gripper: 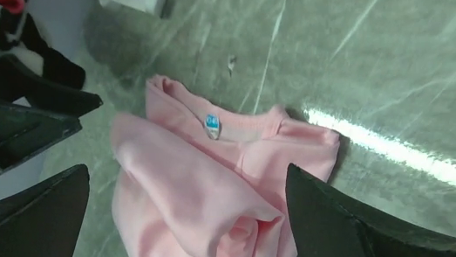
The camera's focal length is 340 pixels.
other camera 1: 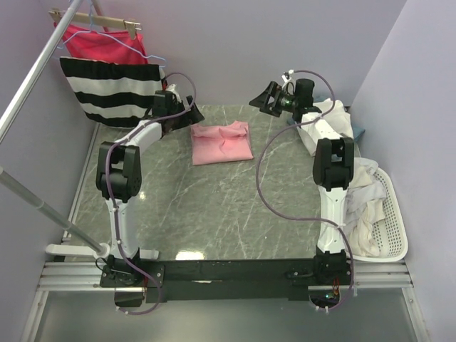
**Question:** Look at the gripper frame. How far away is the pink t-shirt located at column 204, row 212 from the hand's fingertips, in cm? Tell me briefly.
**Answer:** Something like 10.0 cm.

